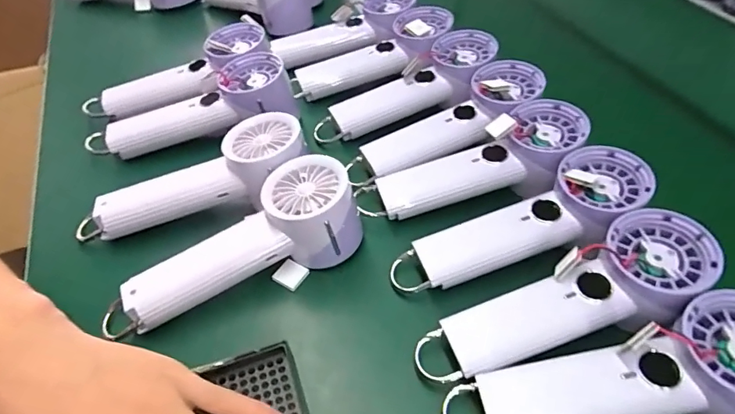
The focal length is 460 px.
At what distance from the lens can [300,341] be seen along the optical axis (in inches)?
13.22

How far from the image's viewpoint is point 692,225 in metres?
0.300

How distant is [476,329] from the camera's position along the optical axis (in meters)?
0.298

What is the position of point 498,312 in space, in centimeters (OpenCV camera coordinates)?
(8.5, 6.9, 30.2)

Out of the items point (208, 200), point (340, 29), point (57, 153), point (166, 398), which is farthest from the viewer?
point (57, 153)

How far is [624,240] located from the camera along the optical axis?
0.310 metres

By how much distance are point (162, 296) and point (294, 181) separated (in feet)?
0.390

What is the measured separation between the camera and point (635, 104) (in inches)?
21.35

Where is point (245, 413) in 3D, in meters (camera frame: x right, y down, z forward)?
(-0.067, 0.113, 0.254)

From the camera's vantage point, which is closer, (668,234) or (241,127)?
(668,234)

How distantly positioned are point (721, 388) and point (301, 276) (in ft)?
0.866

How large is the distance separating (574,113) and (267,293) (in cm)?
28.9

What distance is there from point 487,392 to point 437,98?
28.8 cm

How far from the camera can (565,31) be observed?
585 mm

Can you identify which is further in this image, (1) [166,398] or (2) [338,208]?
(2) [338,208]

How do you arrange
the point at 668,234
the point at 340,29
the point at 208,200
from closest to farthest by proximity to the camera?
the point at 668,234, the point at 208,200, the point at 340,29

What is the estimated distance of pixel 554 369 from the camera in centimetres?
27.4

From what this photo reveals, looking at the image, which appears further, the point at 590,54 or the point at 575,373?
the point at 590,54

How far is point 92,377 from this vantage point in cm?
23.7

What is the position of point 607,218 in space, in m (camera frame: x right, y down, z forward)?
(0.165, 0.008, 0.318)

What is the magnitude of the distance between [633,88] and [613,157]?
25.2 cm

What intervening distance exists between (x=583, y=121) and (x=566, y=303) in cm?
16.5

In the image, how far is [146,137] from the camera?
43.8 centimetres
